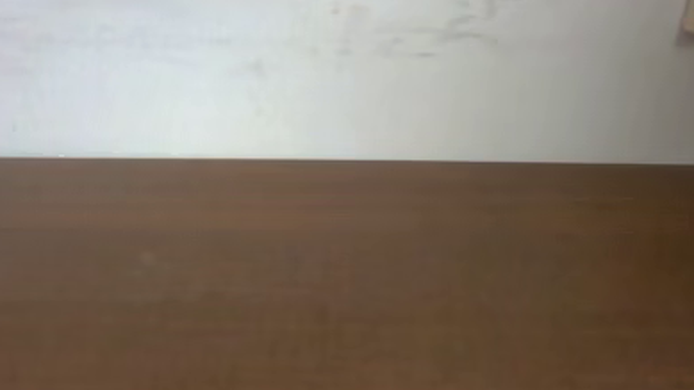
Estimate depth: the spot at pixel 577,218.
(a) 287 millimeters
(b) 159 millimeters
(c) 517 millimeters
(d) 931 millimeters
c
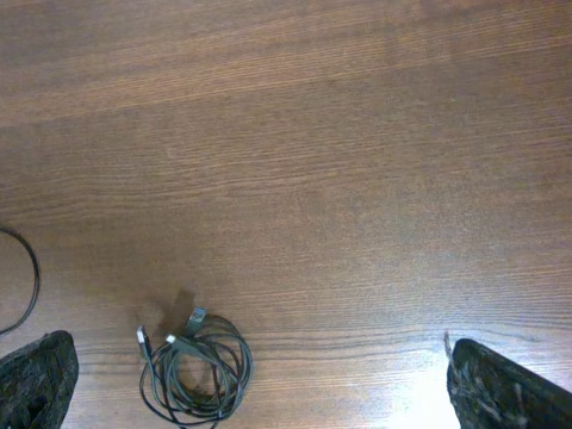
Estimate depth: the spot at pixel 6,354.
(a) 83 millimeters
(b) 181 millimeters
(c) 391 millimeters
c
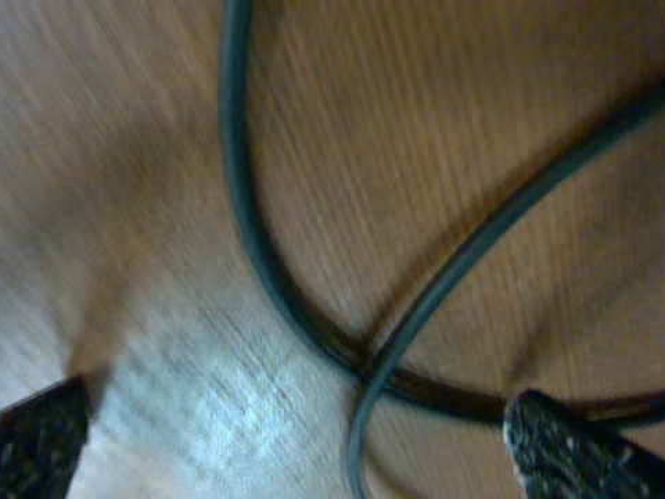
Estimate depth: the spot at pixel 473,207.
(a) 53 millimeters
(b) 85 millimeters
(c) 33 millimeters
b
